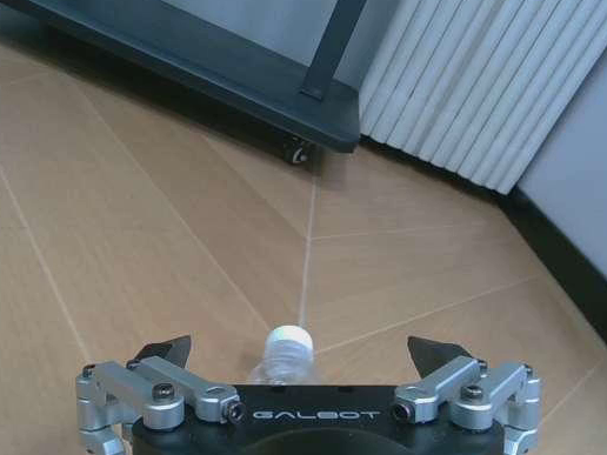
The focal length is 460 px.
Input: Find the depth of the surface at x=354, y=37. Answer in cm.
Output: 100.8
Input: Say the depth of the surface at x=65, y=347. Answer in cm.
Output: 27.1
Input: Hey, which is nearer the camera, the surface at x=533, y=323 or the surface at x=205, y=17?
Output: surface at x=533, y=323
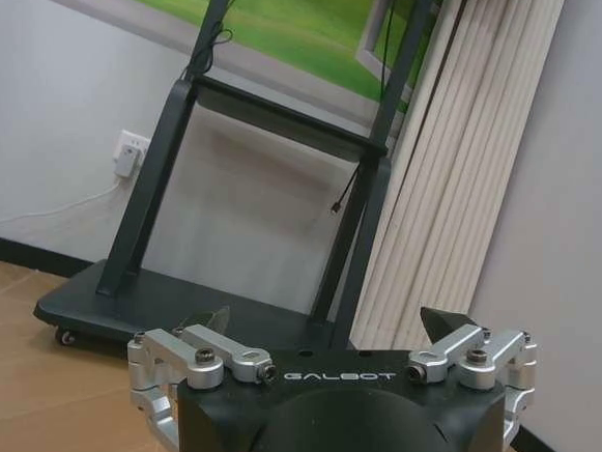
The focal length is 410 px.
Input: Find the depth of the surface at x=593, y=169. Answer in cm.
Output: 100.8
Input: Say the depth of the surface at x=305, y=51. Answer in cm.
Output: 119.6
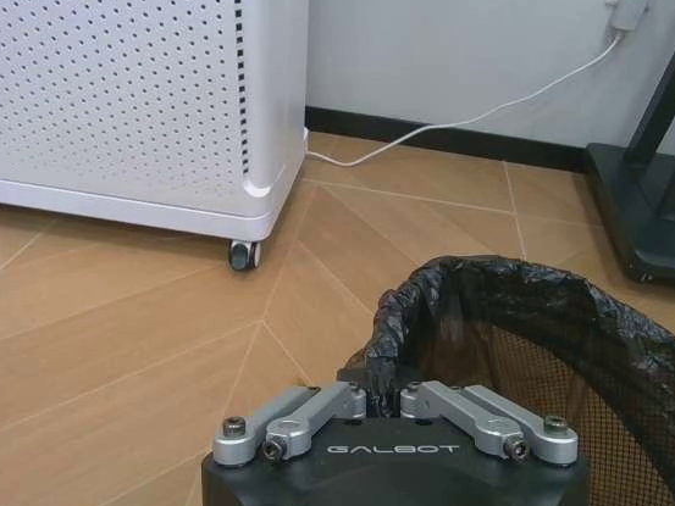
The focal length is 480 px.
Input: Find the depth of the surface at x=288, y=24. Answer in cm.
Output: 66.0
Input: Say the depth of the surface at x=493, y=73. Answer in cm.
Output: 102.8
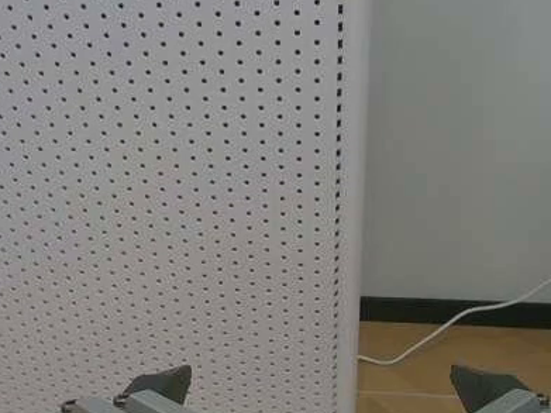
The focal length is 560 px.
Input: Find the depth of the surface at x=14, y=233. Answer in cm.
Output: 59.5
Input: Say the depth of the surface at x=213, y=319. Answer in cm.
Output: 60.3
